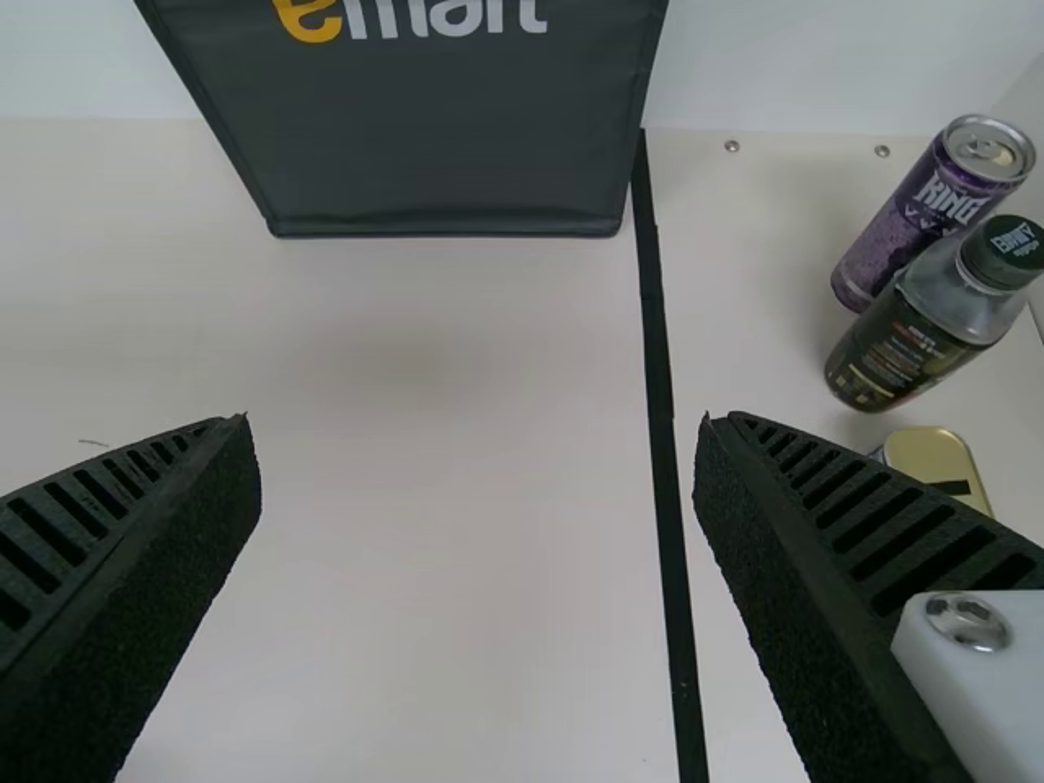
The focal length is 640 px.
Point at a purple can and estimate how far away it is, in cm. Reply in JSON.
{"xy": [981, 159], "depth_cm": 38.2}
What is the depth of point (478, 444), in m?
0.458
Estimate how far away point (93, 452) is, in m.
0.452
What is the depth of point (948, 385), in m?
0.487
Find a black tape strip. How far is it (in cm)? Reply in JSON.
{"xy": [690, 743], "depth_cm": 38.1}
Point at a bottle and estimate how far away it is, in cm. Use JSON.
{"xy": [948, 309], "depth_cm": 36.6}
